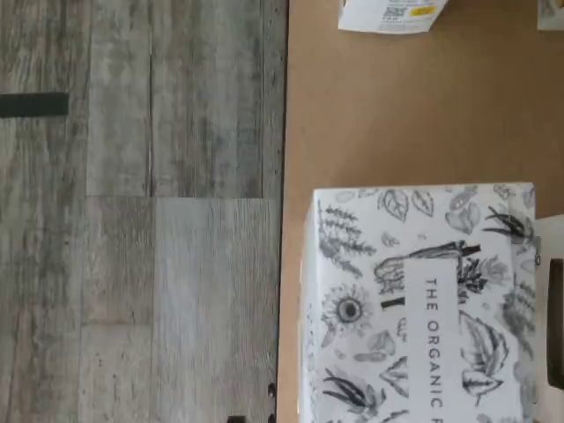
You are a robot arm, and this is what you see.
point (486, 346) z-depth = 15 cm
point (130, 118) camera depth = 41 cm
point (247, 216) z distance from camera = 41 cm
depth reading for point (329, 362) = 15 cm
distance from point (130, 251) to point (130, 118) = 10 cm
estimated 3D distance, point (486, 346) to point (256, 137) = 30 cm
